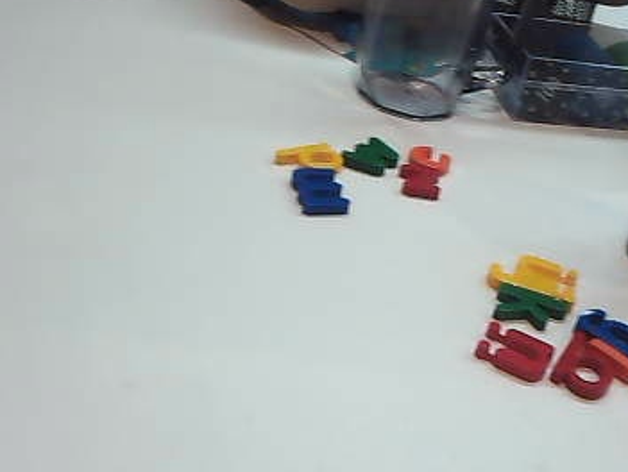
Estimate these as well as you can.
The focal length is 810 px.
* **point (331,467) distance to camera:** 268 millimeters.
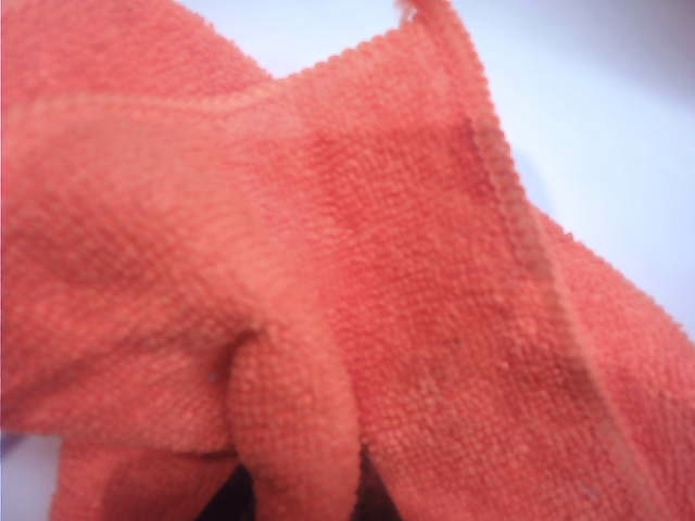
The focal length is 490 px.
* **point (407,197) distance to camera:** 106 millimeters.
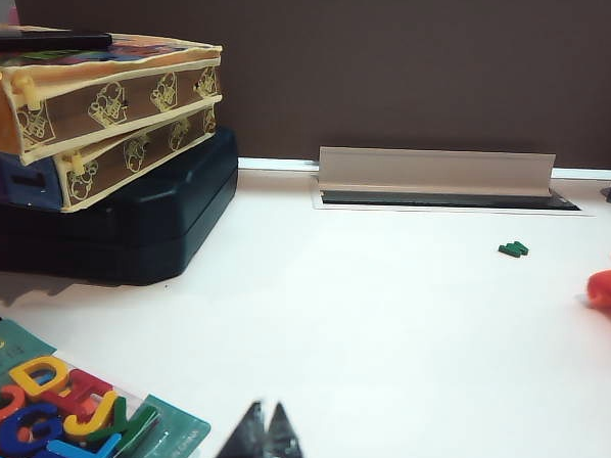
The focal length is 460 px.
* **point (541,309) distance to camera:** 435 millimeters.
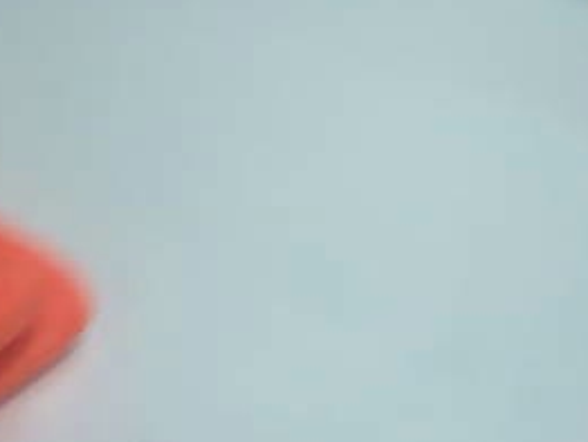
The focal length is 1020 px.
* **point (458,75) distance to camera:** 457 millimeters.
